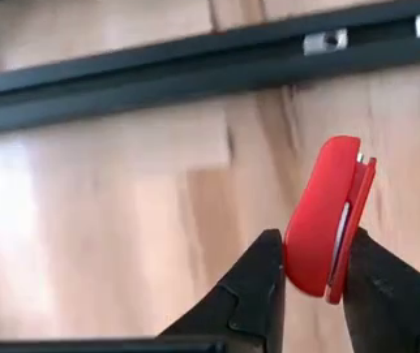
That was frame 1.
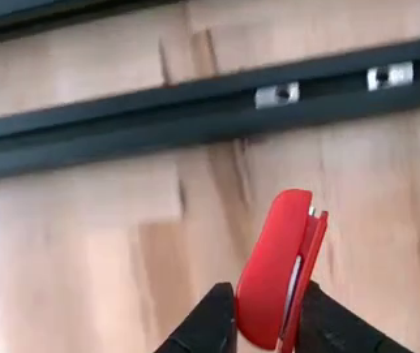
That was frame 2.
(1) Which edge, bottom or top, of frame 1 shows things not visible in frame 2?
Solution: bottom
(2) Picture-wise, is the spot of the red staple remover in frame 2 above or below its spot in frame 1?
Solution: below
